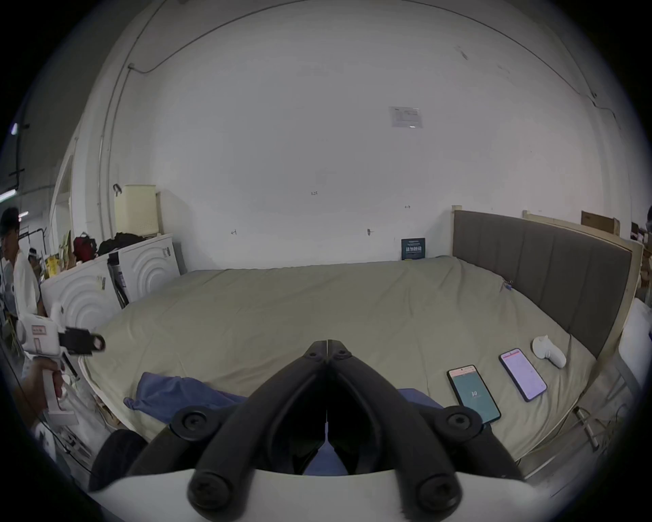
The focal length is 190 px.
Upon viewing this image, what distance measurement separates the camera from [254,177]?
1.21 m

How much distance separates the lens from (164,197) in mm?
1311

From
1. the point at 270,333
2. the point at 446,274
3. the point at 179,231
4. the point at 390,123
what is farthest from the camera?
the point at 179,231

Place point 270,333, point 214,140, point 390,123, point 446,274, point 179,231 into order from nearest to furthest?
1. point 270,333
2. point 446,274
3. point 390,123
4. point 214,140
5. point 179,231

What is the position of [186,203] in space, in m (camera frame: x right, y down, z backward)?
(-1.176, -0.488, -1.306)

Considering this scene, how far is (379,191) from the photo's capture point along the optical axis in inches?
45.68

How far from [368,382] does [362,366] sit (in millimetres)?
13

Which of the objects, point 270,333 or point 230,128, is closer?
point 270,333

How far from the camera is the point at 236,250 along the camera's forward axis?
1369 mm

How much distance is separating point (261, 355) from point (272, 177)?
111.8cm

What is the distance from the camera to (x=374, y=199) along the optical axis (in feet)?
3.87

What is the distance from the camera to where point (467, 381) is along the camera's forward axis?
0.29 meters

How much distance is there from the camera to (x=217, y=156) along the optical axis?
3.873 feet

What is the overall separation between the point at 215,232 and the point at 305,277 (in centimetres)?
88.0

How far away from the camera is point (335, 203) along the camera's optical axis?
1209mm

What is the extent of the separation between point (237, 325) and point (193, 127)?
5.450ft

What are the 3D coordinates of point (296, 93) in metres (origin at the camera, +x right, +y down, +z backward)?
(-0.204, -1.173, -1.002)

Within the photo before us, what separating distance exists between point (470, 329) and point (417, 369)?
22.6cm

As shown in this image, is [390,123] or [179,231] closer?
[390,123]

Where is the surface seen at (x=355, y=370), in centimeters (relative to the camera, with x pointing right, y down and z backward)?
(1.3, 4.8, -7.6)

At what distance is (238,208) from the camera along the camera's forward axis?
1.28 meters

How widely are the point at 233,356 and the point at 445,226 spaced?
1.39 meters

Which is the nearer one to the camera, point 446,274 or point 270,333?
point 270,333
